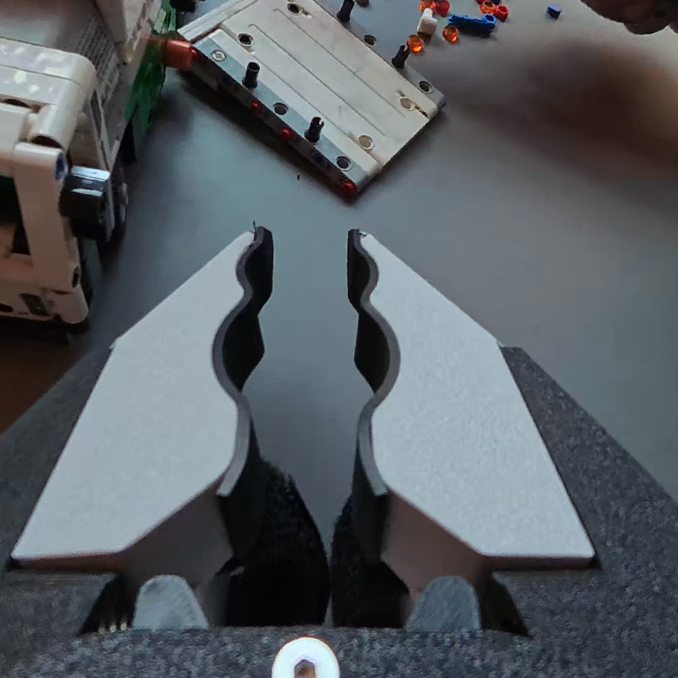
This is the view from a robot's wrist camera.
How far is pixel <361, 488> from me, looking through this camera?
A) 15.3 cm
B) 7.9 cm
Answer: B
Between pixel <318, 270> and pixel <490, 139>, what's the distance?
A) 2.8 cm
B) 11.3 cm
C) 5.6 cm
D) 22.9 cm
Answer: B
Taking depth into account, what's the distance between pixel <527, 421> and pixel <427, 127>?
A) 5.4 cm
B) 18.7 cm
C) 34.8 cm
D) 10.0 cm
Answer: B
